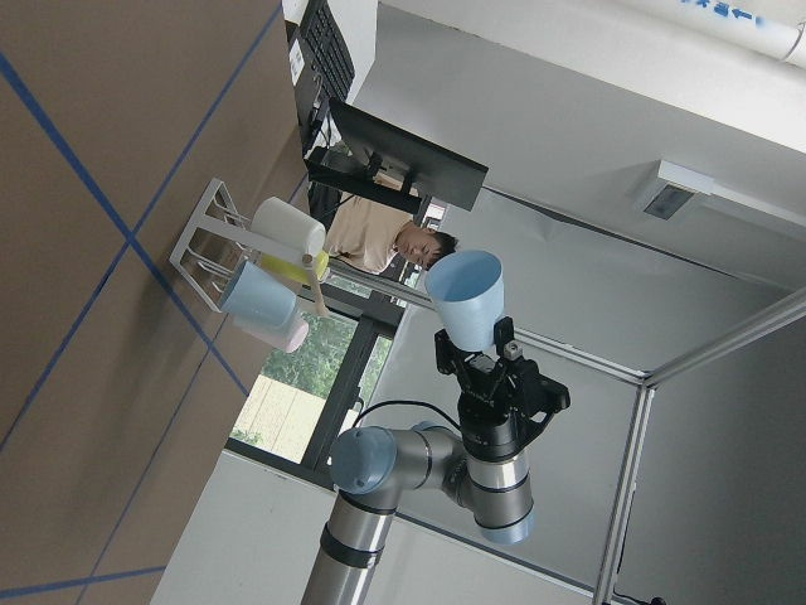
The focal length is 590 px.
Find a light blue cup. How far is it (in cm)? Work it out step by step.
Location: (466, 280)
Edge pixels: (464, 251), (464, 349)
Span in pixels = 349 − 251 = 98 px
Physical span ≈ 12.0 cm
Distance from the camera = focal length × physical span / span in pixels = 590 × 12.0 / 98 = 72.2 cm
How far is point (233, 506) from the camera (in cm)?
230.9
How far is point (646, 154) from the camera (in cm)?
251.7
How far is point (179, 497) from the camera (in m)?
1.150
